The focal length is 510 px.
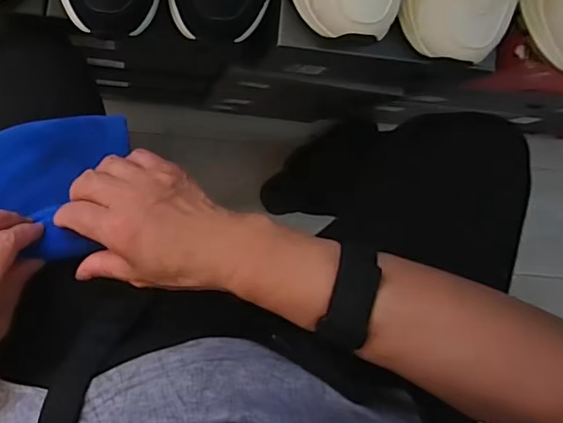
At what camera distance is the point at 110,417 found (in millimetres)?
318

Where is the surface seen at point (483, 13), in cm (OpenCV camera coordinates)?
(16.9, -17.8, 48.3)

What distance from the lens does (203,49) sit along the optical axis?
2.221 ft

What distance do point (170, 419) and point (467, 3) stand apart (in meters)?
0.411

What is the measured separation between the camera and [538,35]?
54.3cm

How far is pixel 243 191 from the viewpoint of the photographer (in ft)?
3.407

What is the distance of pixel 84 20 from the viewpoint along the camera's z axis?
419 millimetres

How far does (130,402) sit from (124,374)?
0.017 metres

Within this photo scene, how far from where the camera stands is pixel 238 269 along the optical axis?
335 mm

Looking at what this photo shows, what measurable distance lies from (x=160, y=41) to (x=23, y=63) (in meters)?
0.246

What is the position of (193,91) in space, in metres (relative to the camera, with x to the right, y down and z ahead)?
(-0.171, -0.228, 0.942)

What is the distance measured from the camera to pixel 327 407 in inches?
14.53

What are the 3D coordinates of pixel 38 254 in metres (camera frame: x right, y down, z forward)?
(-0.184, 0.033, 0.364)

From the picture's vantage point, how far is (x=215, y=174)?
1.023 meters

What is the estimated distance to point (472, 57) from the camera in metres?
0.496

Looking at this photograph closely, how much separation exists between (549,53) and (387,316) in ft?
1.159
